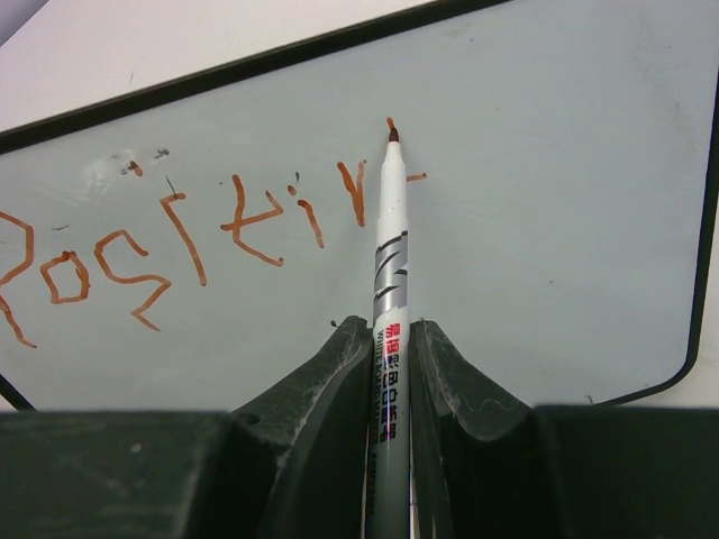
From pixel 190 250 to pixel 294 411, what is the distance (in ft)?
0.380

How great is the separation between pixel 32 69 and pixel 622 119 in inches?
23.53

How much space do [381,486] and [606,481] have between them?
0.084 meters

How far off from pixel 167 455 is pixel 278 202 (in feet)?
0.475

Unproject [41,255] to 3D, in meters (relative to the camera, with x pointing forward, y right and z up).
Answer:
(0.173, -0.108, 0.005)

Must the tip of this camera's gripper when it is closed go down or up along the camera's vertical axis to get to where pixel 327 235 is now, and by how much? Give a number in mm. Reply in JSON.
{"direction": "up", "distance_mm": 30}

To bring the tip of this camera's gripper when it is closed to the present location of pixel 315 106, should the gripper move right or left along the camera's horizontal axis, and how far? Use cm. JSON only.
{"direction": "left", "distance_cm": 2.3}

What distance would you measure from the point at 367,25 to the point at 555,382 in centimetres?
18.5

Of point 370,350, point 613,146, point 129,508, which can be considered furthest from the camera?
point 613,146

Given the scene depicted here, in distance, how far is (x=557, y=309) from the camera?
209 mm

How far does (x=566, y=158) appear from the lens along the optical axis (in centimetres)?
17.0

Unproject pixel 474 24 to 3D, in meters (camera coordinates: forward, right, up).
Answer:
(0.146, 0.035, 0.075)

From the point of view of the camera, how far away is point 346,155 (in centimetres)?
16.4

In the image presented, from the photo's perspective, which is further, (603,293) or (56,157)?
(603,293)

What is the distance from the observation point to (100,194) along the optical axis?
6.45 inches

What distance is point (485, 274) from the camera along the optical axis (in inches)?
7.68

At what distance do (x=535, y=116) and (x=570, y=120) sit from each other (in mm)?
13

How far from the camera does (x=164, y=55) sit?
0.508 meters

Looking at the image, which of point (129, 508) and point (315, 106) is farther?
point (315, 106)

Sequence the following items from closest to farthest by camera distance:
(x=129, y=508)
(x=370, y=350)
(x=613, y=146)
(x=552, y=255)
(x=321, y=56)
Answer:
(x=129, y=508)
(x=370, y=350)
(x=321, y=56)
(x=613, y=146)
(x=552, y=255)

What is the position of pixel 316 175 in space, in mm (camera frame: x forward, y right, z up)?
(167, -14, 32)

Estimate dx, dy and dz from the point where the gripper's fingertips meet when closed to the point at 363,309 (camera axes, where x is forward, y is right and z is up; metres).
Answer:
(0.049, -0.008, 0.002)

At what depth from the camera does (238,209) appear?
171mm

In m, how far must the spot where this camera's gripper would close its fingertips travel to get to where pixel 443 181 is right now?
0.058

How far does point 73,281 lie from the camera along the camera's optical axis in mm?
180

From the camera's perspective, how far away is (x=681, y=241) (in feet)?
0.637
